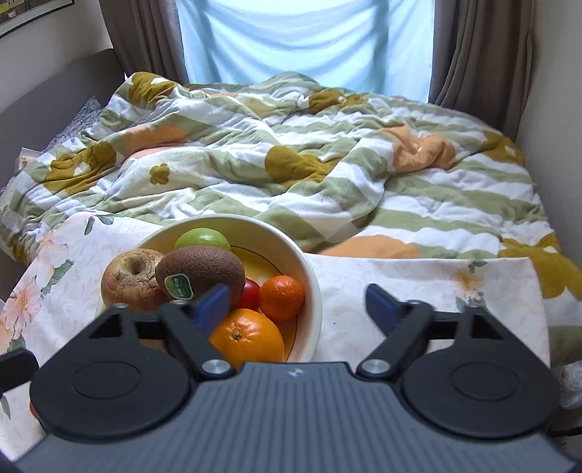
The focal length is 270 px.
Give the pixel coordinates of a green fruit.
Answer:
(202, 238)

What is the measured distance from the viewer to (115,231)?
0.30 meters

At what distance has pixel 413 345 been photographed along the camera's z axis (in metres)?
0.07

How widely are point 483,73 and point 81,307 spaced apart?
138.5 cm

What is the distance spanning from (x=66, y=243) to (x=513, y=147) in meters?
1.21

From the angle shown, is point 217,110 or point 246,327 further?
point 217,110

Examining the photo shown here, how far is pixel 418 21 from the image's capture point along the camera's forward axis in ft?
2.86

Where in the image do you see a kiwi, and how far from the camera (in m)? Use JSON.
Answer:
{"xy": [202, 271], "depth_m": 0.156}

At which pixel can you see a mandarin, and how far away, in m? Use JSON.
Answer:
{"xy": [282, 297], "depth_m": 0.188}

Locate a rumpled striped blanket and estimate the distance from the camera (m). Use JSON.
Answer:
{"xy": [291, 164], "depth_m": 0.601}

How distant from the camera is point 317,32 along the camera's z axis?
104.7cm

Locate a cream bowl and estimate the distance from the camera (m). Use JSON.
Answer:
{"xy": [313, 287], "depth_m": 0.193}

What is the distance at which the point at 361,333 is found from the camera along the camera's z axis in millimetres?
199

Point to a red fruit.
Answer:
[249,295]

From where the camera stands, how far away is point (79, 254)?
27.4 cm

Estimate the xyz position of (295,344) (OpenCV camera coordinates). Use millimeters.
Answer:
(1, 85, 180)

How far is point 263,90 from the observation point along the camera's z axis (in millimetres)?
987

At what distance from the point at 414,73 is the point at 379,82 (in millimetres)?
186

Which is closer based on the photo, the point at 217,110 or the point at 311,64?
the point at 217,110

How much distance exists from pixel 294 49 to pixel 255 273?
4.150 feet

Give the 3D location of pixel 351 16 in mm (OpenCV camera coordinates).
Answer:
(260, -944, 948)

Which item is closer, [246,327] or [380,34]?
[246,327]

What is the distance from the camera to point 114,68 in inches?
43.83
